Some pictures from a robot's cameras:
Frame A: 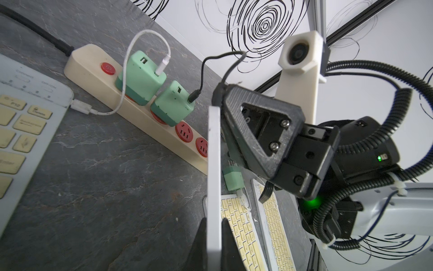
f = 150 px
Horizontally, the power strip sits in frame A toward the left.
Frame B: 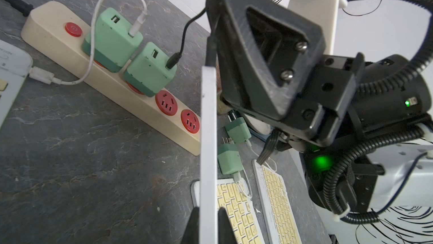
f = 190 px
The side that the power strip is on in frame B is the left.
